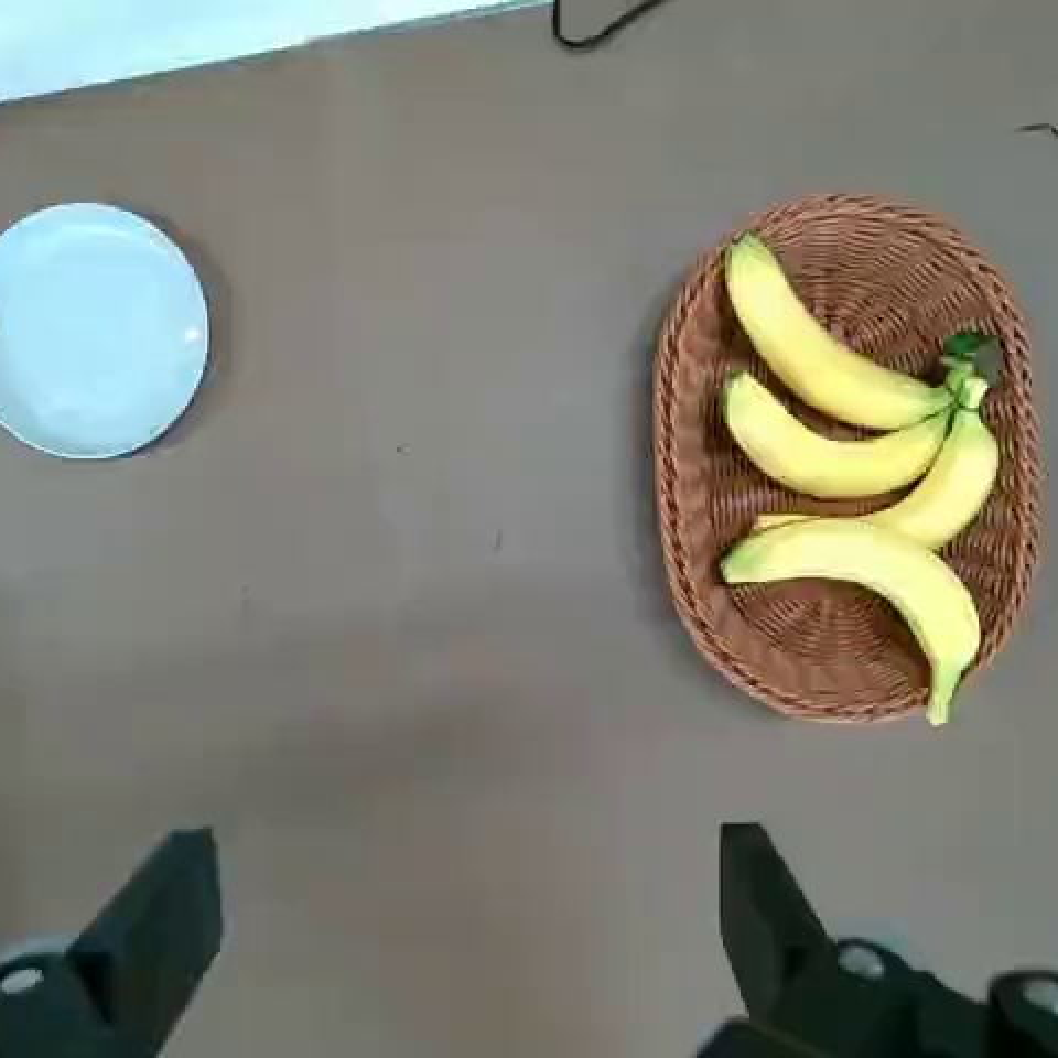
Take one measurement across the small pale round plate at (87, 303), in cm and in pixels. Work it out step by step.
True size: about 18.7 cm
Edges: (84, 203), (84, 457)
Size in the image = 457 - 203 = 254 px
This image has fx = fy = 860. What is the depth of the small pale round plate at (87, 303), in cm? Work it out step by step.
Depth = focal length * true size / size in the image = 860 * 18.7 / 254 = 63.3 cm
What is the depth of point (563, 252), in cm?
62.5
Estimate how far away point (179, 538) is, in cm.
64.5
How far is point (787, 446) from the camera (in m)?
0.56
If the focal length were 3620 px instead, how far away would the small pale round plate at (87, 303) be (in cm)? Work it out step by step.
Depth = focal length * true size / size in the image = 3620 * 18.7 / 254 = 266.5 cm
